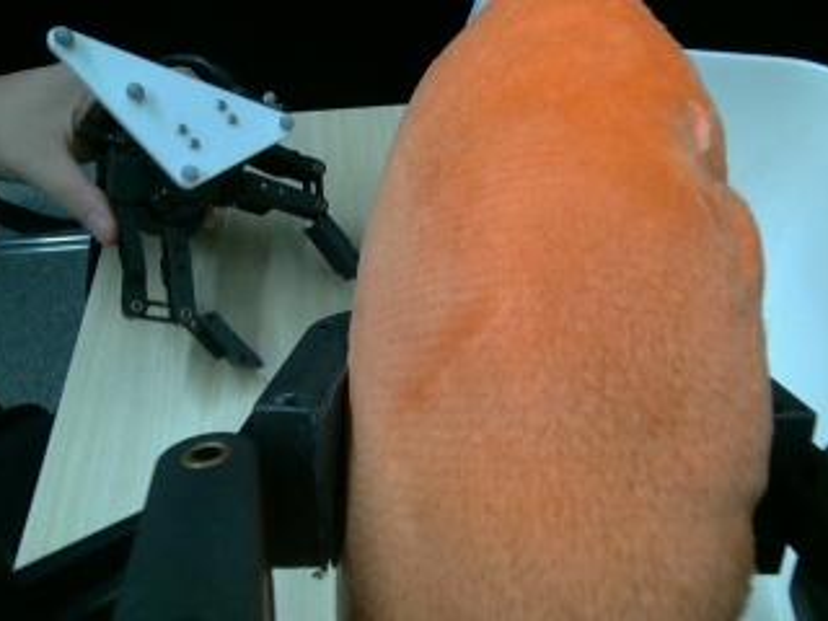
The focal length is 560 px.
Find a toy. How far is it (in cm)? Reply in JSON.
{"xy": [555, 322], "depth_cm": 6.1}
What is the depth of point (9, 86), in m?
0.283
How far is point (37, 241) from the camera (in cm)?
120.3
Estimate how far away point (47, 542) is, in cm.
26.1
